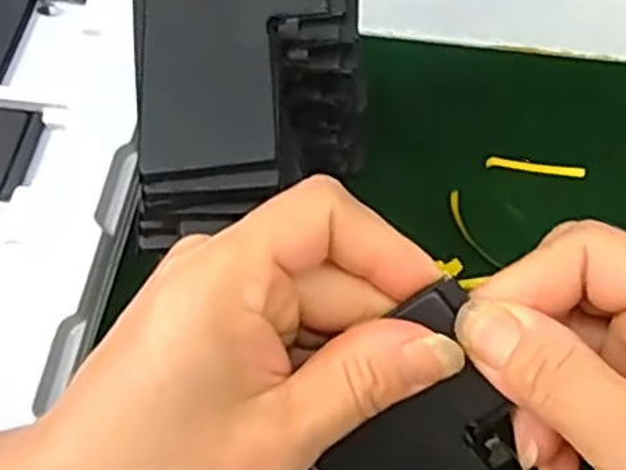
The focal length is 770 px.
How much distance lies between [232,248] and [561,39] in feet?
0.689

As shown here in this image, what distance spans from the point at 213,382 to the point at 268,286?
0.084 feet

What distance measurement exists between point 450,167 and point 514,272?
0.110 meters

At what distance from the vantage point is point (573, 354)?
7.23 inches

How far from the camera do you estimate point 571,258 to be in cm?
19.9

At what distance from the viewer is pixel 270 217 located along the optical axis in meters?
0.195

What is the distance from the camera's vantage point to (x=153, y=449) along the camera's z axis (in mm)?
186

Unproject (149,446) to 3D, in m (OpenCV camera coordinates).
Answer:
(-0.037, 0.048, 0.186)

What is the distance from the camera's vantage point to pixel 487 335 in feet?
0.648

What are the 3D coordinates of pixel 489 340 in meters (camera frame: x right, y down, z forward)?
(0.045, 0.027, 0.197)

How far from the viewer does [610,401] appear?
0.170 metres

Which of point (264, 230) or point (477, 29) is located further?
point (477, 29)

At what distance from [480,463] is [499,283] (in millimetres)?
51

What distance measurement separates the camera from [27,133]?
1.061 ft

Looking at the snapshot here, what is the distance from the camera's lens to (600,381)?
0.571 feet

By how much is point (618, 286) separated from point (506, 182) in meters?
0.117

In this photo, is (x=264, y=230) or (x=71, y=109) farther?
(x=71, y=109)

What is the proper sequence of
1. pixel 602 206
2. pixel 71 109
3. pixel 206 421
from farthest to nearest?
pixel 71 109 > pixel 602 206 > pixel 206 421

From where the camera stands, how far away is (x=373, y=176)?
30.5 cm

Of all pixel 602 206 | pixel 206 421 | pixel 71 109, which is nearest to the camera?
pixel 206 421

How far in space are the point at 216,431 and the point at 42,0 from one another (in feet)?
0.805

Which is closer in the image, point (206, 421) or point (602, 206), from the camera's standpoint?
point (206, 421)

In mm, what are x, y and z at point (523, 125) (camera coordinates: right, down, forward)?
(88, -46, 312)
